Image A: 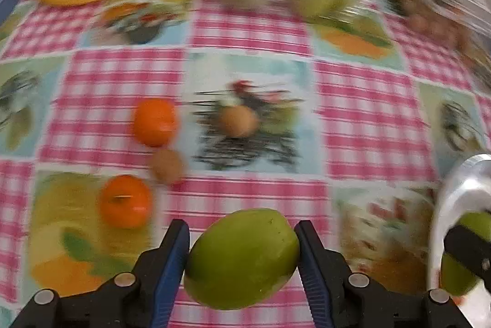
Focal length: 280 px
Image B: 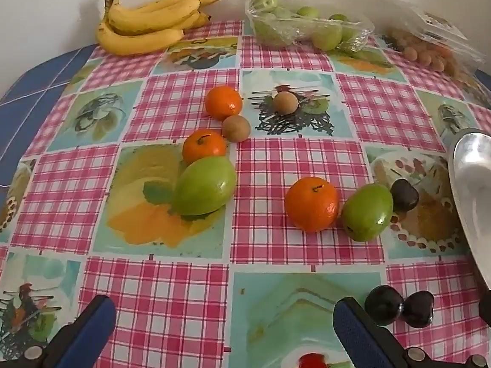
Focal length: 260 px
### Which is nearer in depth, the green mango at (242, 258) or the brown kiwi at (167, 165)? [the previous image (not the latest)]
the green mango

